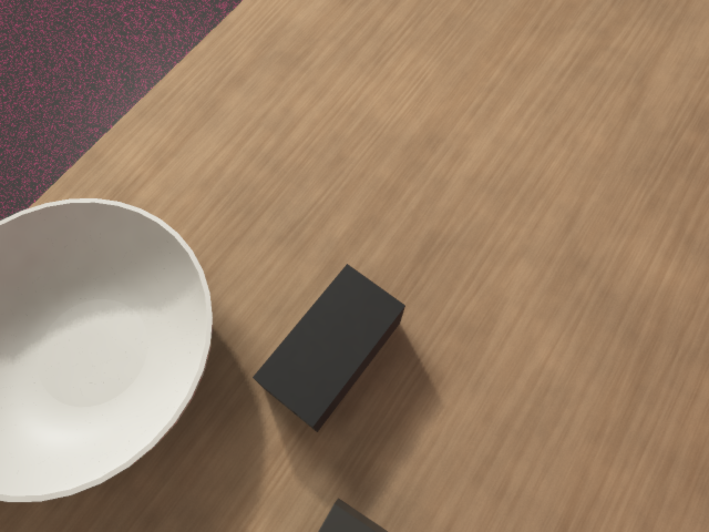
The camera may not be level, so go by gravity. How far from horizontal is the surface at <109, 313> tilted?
0°.

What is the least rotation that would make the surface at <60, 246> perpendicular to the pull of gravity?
48°.

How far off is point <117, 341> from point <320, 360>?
14 centimetres.

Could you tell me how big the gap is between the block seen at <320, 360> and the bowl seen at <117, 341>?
3 centimetres.

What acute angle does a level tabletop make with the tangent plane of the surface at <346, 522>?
1°.

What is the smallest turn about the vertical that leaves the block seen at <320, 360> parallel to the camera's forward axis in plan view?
37°.

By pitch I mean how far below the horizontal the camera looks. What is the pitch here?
68°.

